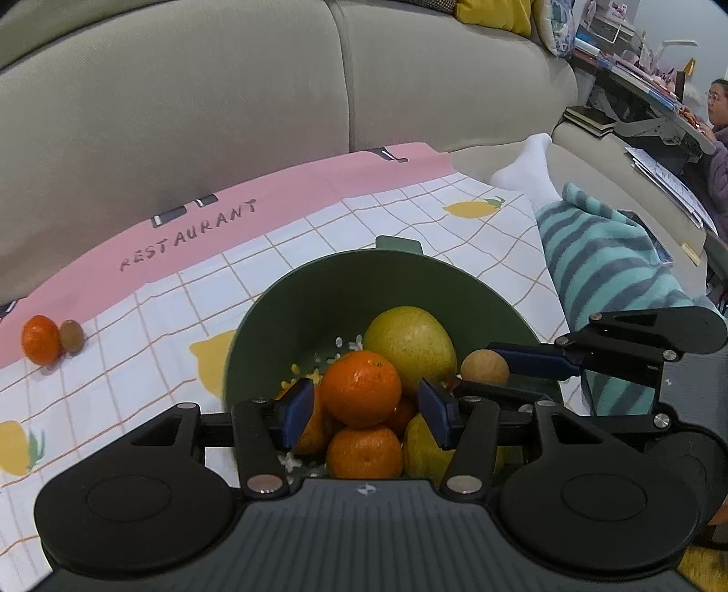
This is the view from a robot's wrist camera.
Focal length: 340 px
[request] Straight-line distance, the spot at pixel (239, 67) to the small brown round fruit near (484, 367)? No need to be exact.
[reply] It's about 17 in.
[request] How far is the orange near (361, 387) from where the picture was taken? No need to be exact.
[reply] It's about 7 in away.
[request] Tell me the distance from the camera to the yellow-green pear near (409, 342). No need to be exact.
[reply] Its depth is about 8 in.
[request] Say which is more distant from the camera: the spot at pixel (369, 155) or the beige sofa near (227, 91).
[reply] Farther: the spot at pixel (369, 155)
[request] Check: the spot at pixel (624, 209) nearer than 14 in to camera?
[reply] Nope
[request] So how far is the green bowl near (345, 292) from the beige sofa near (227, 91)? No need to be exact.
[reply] It's about 12 in.
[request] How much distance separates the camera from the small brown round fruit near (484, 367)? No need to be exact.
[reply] Maybe 7 in.
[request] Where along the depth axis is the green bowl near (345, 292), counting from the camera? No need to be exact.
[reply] About 9 in from the camera.
